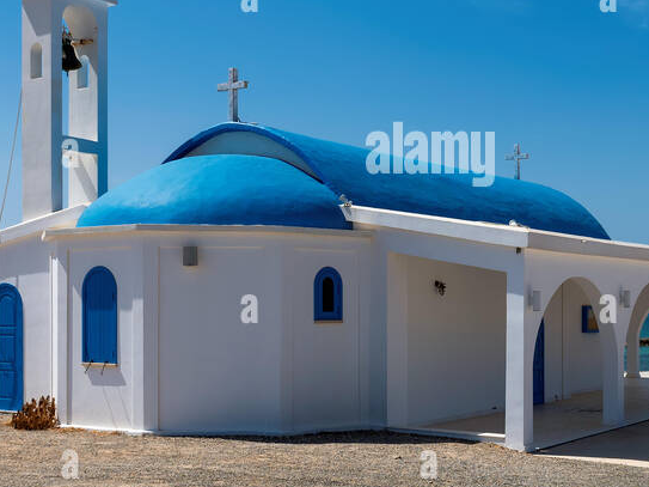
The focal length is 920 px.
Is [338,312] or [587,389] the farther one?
[587,389]

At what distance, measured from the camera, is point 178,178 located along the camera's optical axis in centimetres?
1500

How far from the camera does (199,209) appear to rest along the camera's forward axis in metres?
14.2

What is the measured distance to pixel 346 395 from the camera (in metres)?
14.5

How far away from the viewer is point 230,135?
16.7m

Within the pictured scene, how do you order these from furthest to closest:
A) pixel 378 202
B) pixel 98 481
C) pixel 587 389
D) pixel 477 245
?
pixel 587 389 > pixel 378 202 > pixel 477 245 > pixel 98 481

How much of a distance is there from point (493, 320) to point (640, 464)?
576 centimetres

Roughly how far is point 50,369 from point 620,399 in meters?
9.70

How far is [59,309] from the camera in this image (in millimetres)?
15170

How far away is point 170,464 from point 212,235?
3.66 metres

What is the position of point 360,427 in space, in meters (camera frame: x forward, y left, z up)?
(14.58, -0.58, -2.88)

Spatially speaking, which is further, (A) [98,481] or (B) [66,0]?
(B) [66,0]

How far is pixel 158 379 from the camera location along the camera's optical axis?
1412 cm

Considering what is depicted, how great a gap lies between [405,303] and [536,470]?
446 cm

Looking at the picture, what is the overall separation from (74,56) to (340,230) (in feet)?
23.7

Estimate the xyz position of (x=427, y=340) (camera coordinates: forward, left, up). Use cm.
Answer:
(1536, -173, -162)

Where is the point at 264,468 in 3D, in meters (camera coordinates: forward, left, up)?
(11.24, 0.69, -2.67)

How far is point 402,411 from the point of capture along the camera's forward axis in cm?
1475

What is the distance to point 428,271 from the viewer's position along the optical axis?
15.5 m

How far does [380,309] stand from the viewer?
1464 cm

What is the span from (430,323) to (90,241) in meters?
5.59

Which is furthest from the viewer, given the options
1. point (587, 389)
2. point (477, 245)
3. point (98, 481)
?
point (587, 389)
